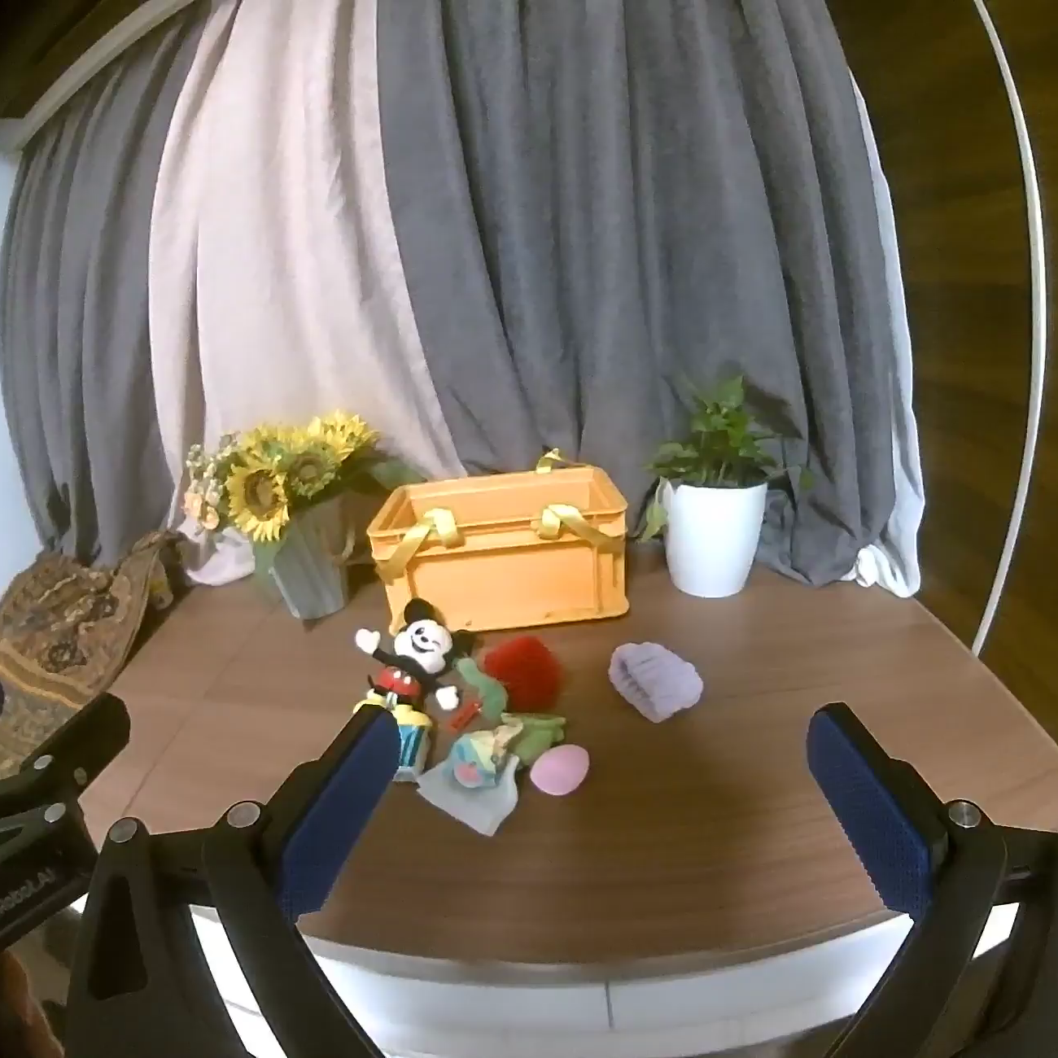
Left/right direction to push the orange bin at column 501, row 548 to the potted plant at column 709, row 504: right.
To get the pink egg-shaped sponge at column 560, row 769 to the position of the potted plant at column 709, row 504, move it in camera terms 15 centimetres to the right, 22 centimetres up and 21 centimetres forward.
Looking at the image, the pink egg-shaped sponge at column 560, row 769 is positioned relative to the orange bin at column 501, row 548 in this vertical direction: down.
